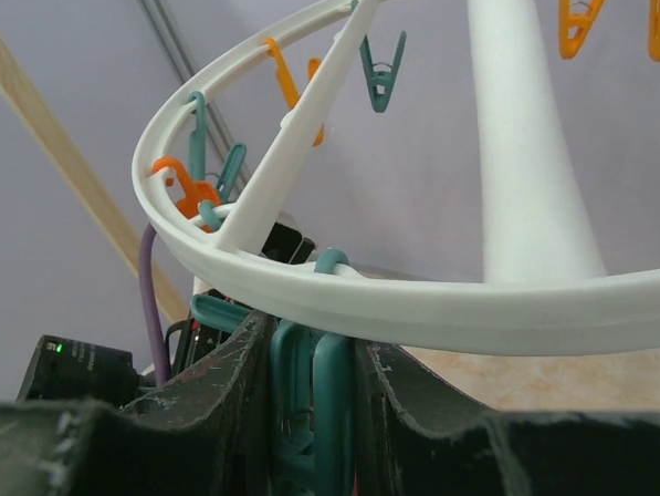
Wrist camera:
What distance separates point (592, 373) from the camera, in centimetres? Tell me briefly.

The distance between the lens and point (592, 373) is 54.8 centimetres.

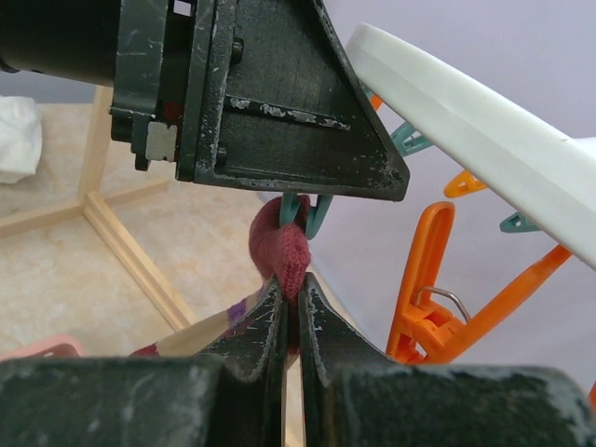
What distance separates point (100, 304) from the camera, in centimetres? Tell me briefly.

The distance between the lens and point (100, 304) is 50.0 centimetres.

